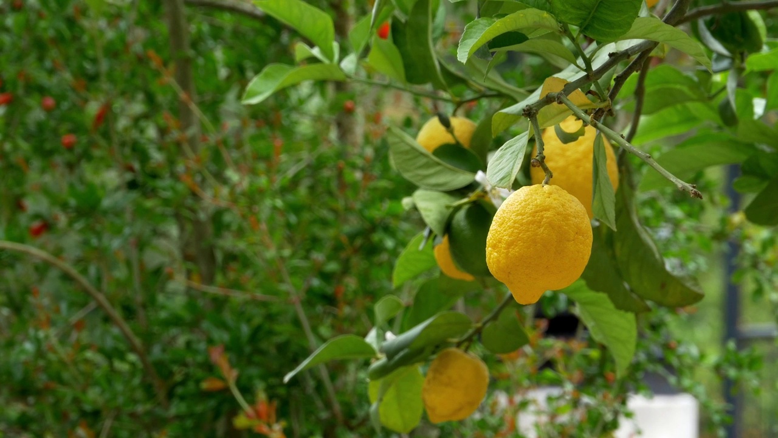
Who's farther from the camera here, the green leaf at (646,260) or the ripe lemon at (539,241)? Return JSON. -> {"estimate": "green leaf"}
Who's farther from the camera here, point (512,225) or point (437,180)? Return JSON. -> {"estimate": "point (437,180)"}
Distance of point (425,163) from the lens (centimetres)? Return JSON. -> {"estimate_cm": 80}
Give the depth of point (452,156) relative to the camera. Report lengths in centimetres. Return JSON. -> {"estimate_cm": 82}
